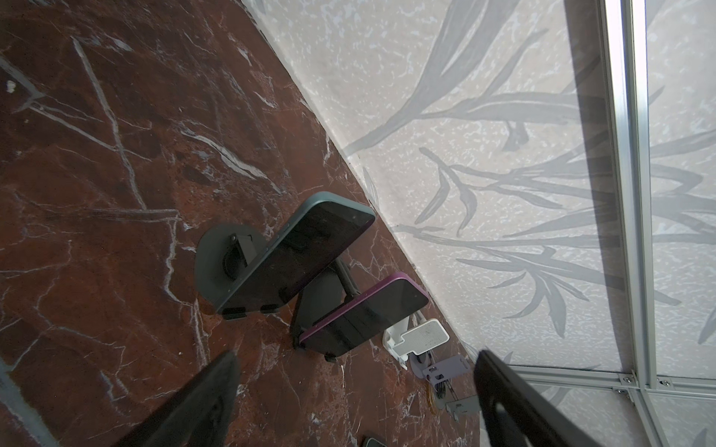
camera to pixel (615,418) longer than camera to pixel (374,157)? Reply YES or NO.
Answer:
YES
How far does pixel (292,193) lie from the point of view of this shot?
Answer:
~35.6 cm
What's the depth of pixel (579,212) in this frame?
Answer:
~44.2 cm
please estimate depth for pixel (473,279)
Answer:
~62.4 cm
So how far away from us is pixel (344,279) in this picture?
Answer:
~32.1 cm
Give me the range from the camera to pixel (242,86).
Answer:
~32.9 cm
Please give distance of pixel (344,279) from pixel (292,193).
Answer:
~13.5 cm
